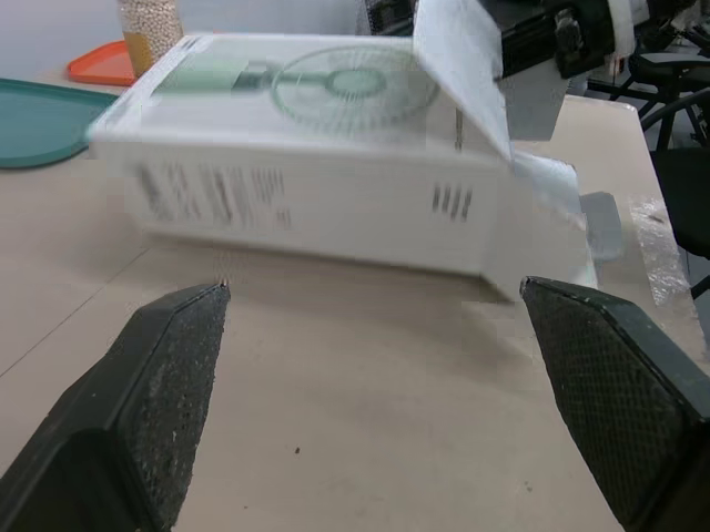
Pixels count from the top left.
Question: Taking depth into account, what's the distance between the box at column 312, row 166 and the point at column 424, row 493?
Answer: 17.8 centimeters

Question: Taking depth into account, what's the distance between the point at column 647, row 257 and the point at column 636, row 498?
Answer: 32.8 centimeters

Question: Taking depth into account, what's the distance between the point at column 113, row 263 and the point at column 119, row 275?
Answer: 1.5 centimeters

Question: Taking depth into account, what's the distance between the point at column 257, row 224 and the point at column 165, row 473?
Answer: 23.2 centimeters

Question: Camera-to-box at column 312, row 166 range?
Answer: 25.1 centimeters

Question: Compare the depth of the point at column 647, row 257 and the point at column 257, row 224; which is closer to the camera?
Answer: The point at column 257, row 224

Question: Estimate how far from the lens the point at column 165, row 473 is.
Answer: 6.5 centimeters

